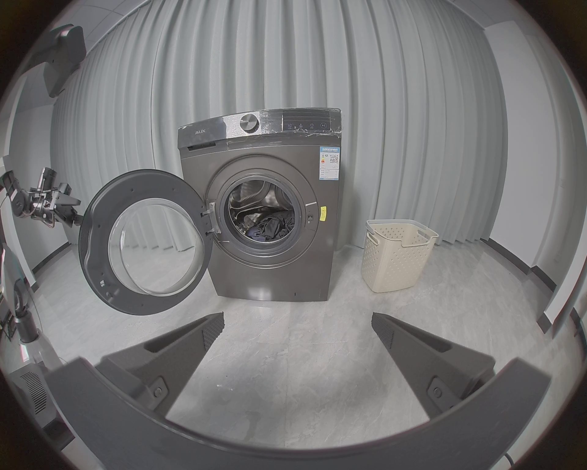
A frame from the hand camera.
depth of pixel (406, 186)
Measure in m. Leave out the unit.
1.039

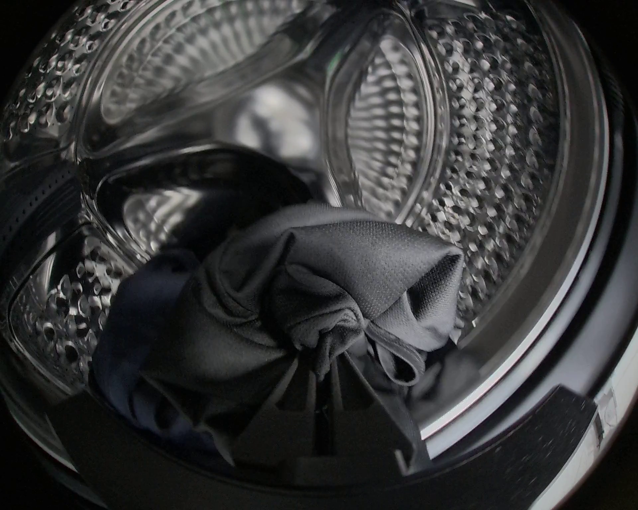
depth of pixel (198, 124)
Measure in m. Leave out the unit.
0.111

